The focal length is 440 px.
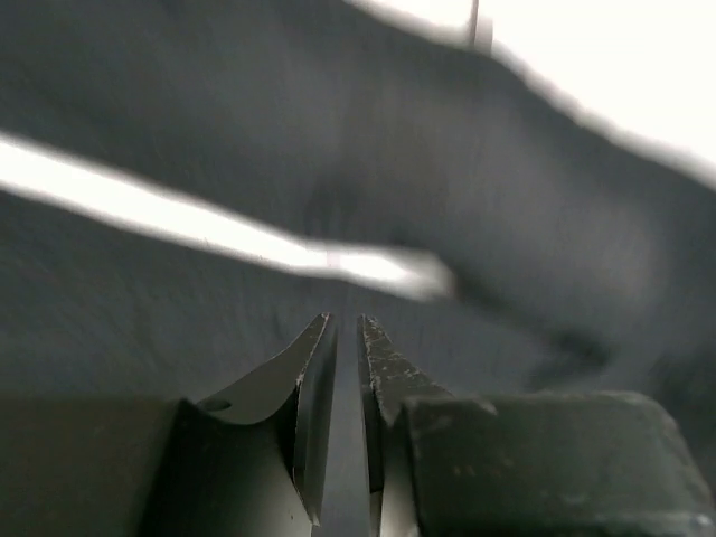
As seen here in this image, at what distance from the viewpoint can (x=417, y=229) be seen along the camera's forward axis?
11.17 inches

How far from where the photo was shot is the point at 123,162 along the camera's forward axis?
0.231 meters

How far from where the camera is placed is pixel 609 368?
1.116ft

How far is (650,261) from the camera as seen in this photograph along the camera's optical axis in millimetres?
356

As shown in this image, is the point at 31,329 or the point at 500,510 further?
the point at 31,329

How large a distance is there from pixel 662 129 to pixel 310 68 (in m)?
0.306

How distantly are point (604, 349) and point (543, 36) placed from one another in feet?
0.803

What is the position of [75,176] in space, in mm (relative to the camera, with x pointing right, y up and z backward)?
(-147, 51, -223)

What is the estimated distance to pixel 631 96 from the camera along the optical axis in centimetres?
35.7

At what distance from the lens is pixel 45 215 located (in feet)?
0.715

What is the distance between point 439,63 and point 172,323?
0.775 ft

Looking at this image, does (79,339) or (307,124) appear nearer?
(79,339)

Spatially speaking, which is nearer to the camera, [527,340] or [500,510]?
[500,510]

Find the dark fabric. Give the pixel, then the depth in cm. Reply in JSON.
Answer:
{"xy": [168, 303], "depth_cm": 23.8}

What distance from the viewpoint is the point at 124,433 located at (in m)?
0.032

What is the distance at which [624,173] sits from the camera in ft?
1.155

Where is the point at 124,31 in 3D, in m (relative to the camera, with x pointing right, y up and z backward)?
(-0.125, 0.129, -0.229)

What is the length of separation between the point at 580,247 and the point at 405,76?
183 mm
